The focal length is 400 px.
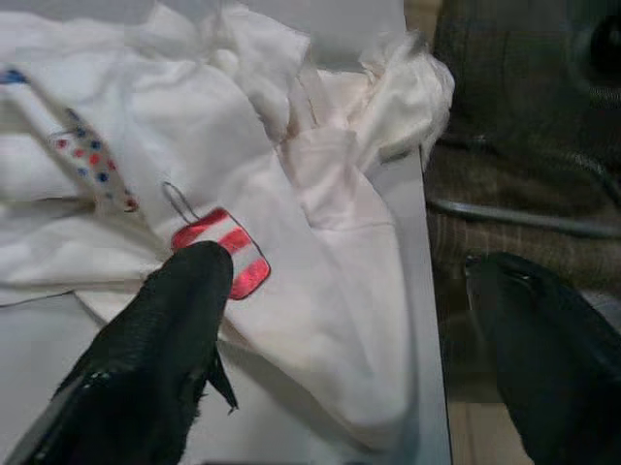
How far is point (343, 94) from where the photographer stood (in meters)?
0.285

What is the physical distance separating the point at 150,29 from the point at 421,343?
0.893 ft

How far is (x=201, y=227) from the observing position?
0.674 feet

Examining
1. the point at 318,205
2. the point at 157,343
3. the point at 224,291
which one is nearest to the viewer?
the point at 157,343

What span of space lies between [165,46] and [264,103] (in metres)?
0.079

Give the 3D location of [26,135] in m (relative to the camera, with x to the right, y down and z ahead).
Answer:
(-0.150, -0.051, 0.203)

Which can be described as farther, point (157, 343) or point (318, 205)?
point (318, 205)

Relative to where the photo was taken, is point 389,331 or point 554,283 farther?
point 389,331

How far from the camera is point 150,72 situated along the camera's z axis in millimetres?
208

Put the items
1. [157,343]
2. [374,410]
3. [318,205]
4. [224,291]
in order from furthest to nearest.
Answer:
1. [318,205]
2. [374,410]
3. [224,291]
4. [157,343]

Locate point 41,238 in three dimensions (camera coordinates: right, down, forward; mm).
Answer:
(-142, 3, 202)

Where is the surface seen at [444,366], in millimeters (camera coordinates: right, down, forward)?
(69, 70, 202)

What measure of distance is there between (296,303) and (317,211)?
65 mm

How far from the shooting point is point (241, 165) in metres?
0.220

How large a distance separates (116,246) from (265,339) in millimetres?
95

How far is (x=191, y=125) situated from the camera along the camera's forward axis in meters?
0.203

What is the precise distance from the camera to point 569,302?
0.238 ft

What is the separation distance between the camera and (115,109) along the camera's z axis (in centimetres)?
19.2

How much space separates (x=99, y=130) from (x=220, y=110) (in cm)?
6.1

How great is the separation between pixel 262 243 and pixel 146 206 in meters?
0.063

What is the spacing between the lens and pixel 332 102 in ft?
0.899

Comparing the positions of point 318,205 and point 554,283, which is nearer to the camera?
point 554,283

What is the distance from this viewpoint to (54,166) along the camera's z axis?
0.202 metres
